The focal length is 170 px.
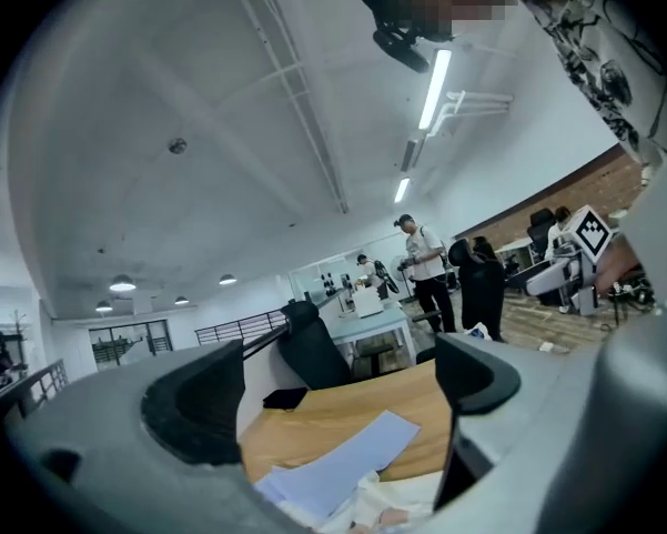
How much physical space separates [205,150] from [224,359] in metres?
3.035

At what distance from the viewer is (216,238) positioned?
4004mm

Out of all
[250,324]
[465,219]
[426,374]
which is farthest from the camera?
[250,324]

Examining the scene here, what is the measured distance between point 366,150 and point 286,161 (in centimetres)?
154.4

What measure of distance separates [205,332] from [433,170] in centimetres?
935.8

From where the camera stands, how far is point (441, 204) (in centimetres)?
452.8

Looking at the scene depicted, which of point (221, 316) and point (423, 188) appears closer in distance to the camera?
point (423, 188)

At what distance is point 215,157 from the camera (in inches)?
77.86

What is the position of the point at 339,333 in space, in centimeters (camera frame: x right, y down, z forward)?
(4.7, 60.5, 146.7)

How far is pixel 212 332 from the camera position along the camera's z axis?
549.4cm

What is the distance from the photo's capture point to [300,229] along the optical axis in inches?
214.73

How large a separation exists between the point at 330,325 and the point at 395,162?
12.108ft

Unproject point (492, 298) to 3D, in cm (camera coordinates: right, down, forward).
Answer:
(88.6, 18.7, 71.6)

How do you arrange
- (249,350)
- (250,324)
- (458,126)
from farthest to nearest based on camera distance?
(250,324), (458,126), (249,350)

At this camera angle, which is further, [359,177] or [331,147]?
[359,177]

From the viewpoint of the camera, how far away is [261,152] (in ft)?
7.564

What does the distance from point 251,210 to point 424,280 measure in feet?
12.680

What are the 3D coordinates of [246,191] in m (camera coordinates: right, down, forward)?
(-1.761, -1.506, 3.001)

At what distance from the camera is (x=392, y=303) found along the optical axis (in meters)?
1.880

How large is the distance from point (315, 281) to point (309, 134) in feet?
14.819

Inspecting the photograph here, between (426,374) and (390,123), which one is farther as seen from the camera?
(390,123)

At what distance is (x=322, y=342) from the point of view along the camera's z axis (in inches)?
41.77

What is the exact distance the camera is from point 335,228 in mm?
5318
